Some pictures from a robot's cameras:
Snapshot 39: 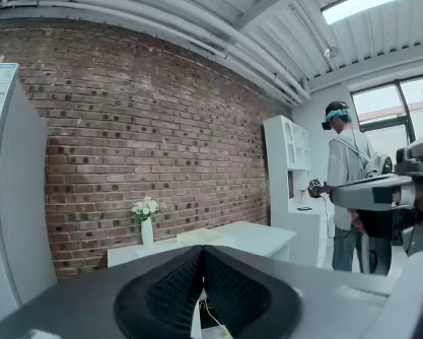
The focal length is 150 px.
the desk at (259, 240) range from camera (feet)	3
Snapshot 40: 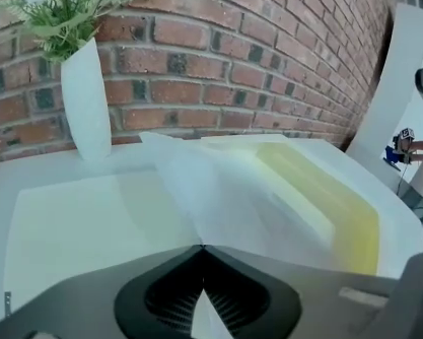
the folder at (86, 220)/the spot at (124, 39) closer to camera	folder at (86, 220)
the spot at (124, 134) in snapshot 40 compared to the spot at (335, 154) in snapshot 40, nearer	spot at (124, 134) in snapshot 40
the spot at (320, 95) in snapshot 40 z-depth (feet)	2
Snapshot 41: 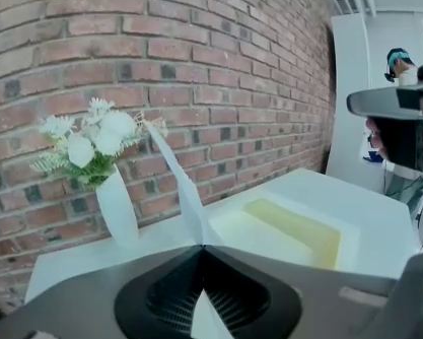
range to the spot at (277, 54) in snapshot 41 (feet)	2
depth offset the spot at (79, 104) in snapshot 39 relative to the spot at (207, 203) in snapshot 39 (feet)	-2
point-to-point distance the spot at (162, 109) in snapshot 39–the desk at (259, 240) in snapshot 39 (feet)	4
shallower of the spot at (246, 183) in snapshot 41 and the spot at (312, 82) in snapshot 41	spot at (246, 183) in snapshot 41
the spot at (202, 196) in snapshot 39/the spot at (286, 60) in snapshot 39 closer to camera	spot at (202, 196) in snapshot 39
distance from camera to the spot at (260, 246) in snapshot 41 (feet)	1
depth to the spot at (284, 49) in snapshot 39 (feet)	6
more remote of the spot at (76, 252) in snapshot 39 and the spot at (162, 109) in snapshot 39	spot at (162, 109) in snapshot 39
